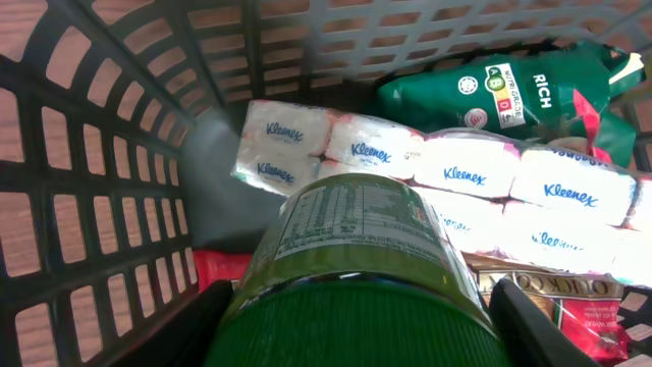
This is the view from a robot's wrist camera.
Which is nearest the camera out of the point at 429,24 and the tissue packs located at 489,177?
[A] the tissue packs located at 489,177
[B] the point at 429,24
A
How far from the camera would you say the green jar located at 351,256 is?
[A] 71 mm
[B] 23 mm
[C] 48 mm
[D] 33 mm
A
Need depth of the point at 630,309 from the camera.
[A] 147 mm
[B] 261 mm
B
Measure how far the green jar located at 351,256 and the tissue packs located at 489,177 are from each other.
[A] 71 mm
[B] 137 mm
B
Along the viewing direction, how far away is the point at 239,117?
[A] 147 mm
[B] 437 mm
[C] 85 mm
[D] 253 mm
D
